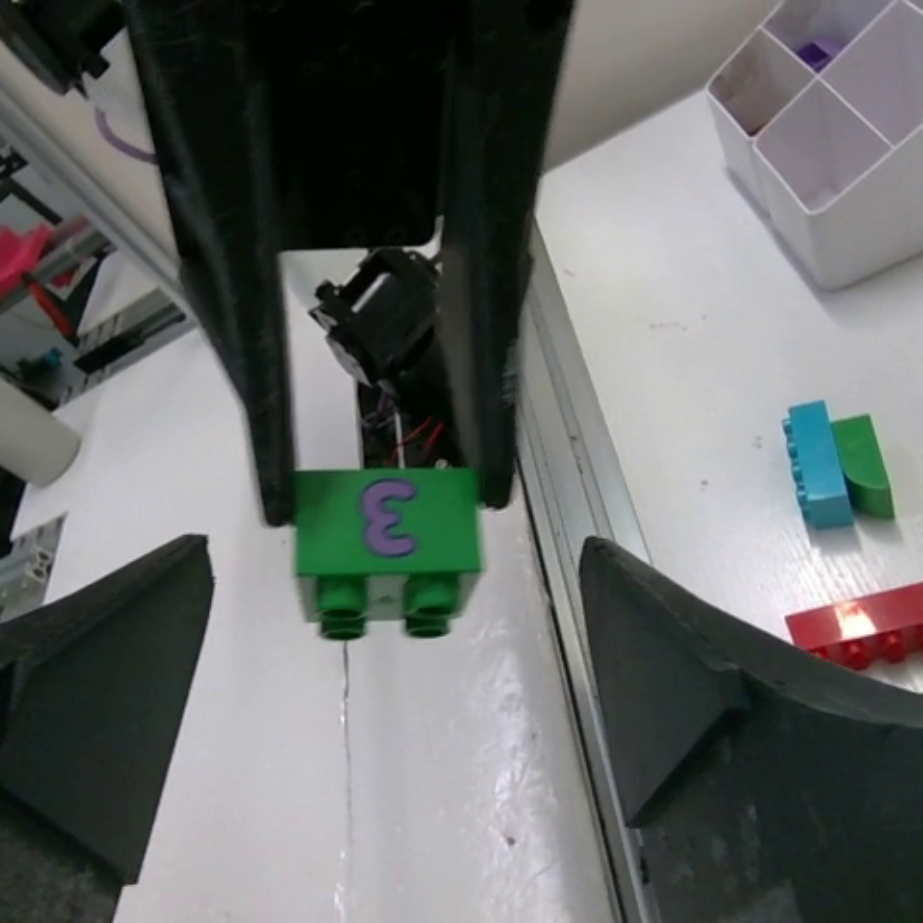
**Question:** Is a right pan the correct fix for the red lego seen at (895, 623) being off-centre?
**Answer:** yes

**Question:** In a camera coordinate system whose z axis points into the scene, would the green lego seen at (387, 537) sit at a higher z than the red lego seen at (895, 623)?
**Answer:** no

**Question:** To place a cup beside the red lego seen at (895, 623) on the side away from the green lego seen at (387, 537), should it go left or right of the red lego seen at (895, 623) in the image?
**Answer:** right

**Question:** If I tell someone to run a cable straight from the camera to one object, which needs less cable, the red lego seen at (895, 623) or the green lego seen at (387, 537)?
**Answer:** the green lego

